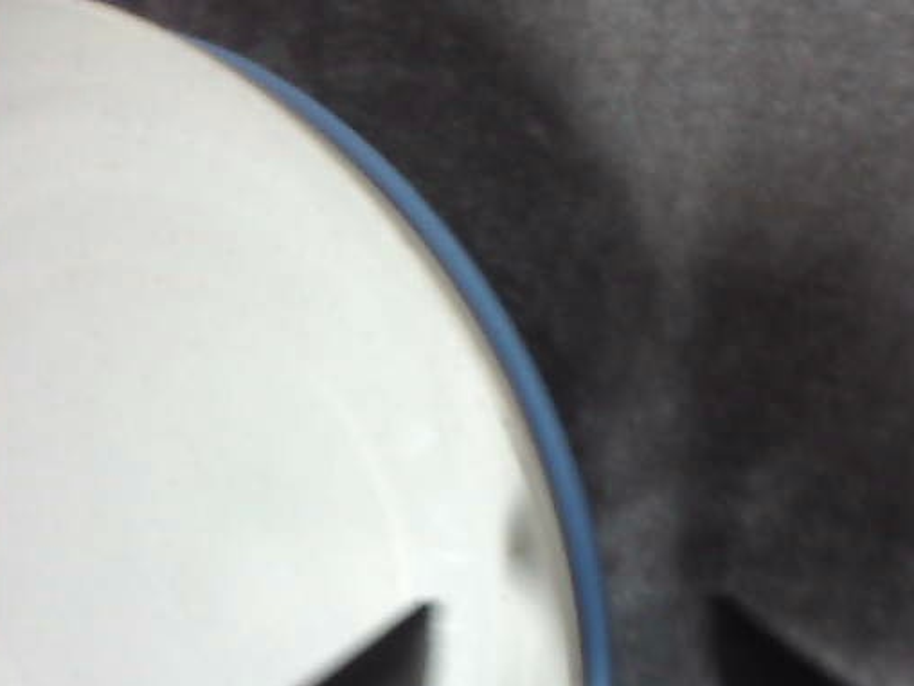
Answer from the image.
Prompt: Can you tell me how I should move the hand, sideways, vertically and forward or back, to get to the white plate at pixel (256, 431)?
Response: 5.9 cm to the left, 1.7 cm up, 3.7 cm forward

